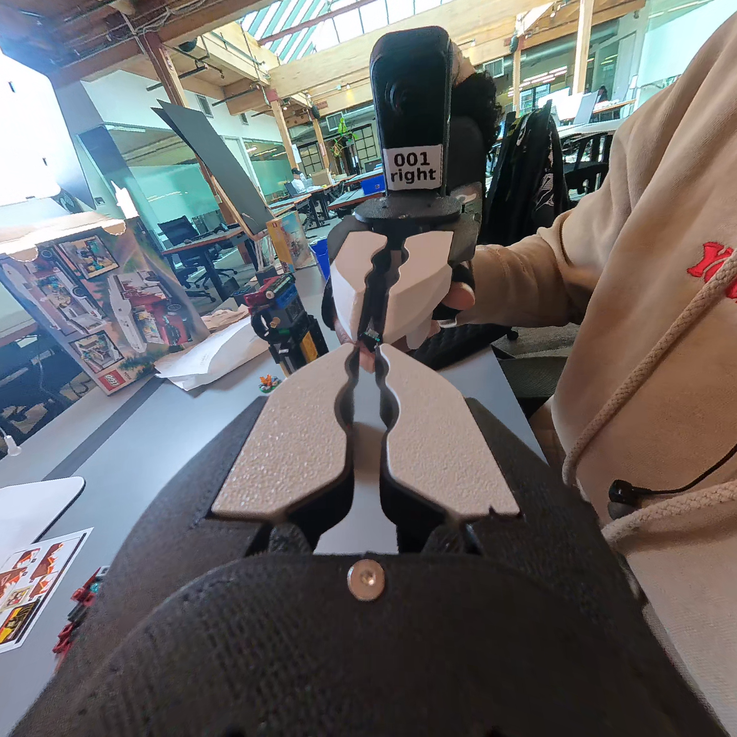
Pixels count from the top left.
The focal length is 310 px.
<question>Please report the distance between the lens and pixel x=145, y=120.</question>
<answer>~483.2 centimeters</answer>
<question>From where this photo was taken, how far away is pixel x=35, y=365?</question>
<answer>~175.8 centimeters</answer>
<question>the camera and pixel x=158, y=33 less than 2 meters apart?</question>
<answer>No</answer>
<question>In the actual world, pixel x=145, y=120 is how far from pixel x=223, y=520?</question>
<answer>~706.4 centimeters</answer>
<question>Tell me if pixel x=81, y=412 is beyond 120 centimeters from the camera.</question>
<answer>No</answer>
